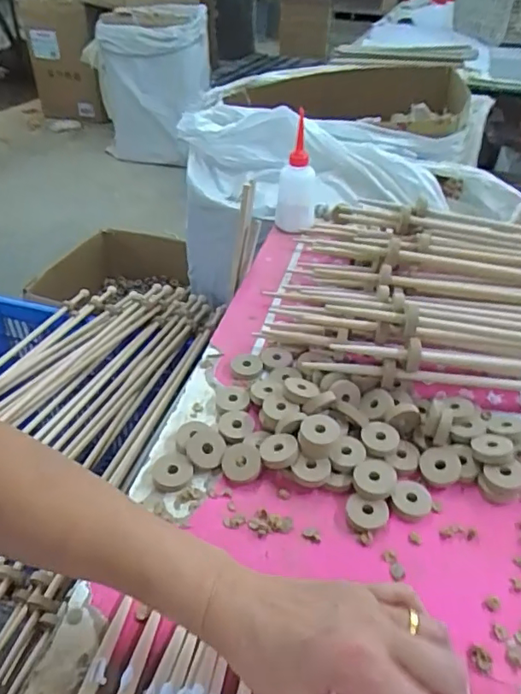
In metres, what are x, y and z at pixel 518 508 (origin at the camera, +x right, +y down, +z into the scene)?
(0.220, 0.137, 0.453)

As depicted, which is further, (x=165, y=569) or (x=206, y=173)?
(x=206, y=173)

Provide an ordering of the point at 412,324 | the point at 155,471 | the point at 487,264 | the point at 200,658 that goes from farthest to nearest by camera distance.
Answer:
the point at 487,264, the point at 412,324, the point at 155,471, the point at 200,658

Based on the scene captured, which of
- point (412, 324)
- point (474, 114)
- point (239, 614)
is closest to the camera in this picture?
point (239, 614)

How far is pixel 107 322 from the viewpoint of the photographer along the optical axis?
1.050 meters

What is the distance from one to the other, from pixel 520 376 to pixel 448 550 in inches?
7.97

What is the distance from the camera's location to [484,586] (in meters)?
0.405

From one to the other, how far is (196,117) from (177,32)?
1659 mm

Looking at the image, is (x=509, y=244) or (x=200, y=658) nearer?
(x=200, y=658)

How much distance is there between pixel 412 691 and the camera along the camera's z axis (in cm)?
26.8

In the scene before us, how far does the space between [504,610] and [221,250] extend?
2.483 feet

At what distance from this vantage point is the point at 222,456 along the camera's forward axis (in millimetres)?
483

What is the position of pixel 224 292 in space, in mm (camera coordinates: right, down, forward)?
(-76, -114, 1114)

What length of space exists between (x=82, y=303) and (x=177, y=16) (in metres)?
1.776

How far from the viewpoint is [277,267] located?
2.492 feet

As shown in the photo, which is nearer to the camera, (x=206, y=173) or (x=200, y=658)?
(x=200, y=658)

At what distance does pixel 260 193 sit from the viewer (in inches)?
36.33

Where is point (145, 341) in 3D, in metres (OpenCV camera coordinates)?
(-0.222, -0.011, 1.024)

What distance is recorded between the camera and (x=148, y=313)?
41.11 inches

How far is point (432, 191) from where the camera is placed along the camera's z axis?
2.756 feet

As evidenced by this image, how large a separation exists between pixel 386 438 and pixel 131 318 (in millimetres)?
677

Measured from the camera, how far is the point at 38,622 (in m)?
0.589

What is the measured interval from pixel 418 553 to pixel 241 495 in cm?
15.2
